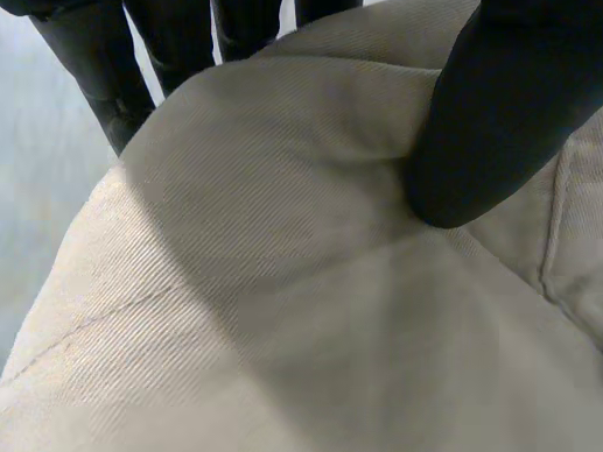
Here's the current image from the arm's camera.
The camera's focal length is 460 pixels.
The spot at pixel (25, 161) — depth? Answer in cm. Answer in JSON. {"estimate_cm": 48.8}
Between the spot at pixel (83, 127) and the spot at pixel (29, 145), how far is it? Answer in cm. Answer in JSON. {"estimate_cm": 5.7}
Along the viewing direction, how far away is the spot at pixel (21, 111)? Answer in cm. Answer in JSON. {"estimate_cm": 49.3}
